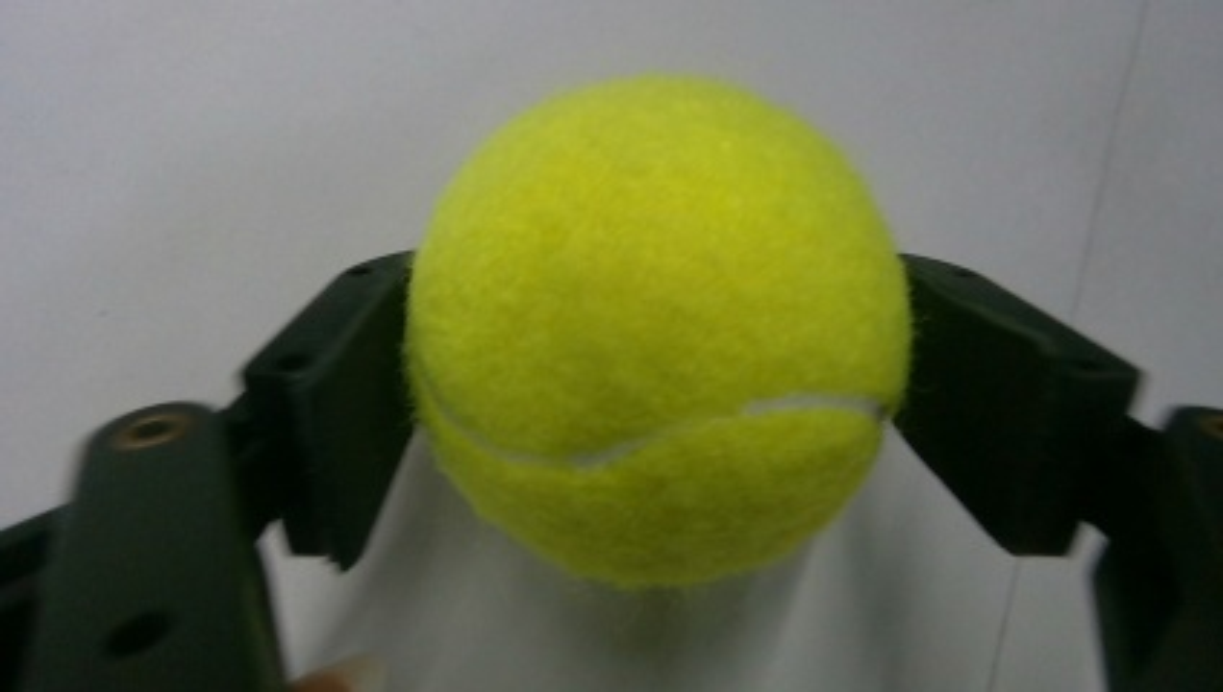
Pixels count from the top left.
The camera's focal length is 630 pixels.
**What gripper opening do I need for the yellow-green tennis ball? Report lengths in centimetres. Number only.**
5.2

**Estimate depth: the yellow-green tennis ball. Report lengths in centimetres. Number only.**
5.7

